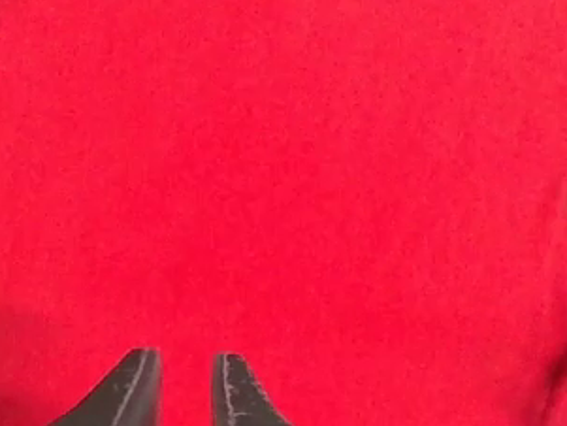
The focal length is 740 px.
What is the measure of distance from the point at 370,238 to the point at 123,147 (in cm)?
11.6

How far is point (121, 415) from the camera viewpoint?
0.333 ft

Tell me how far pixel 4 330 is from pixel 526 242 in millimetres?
266

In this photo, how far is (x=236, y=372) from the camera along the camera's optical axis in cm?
12.8

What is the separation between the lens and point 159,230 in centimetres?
23.0

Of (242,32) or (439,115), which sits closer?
(242,32)

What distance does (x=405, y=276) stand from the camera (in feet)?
1.031

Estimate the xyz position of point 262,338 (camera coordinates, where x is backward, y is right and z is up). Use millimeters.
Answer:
(-261, -8, -45)

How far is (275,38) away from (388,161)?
2.85 inches

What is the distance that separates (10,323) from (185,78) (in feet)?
0.308

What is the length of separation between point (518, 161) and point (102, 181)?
0.225 meters

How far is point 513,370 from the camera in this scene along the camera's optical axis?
0.374m

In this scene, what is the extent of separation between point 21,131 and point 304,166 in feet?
0.352

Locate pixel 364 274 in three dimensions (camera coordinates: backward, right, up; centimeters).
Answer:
(-29.6, 3.1, -2.5)

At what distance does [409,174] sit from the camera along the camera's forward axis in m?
0.313

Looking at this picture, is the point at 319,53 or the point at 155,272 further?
the point at 319,53

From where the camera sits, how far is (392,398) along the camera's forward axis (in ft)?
1.021

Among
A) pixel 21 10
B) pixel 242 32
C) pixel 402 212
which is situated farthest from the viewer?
pixel 402 212

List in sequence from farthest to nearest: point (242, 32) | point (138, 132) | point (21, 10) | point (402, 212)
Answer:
1. point (402, 212)
2. point (242, 32)
3. point (138, 132)
4. point (21, 10)

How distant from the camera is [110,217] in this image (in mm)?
218

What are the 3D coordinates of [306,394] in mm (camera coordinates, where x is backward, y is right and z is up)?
(-276, 8, -69)

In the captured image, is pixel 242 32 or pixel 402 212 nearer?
pixel 242 32

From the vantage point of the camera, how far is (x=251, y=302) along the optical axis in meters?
0.256
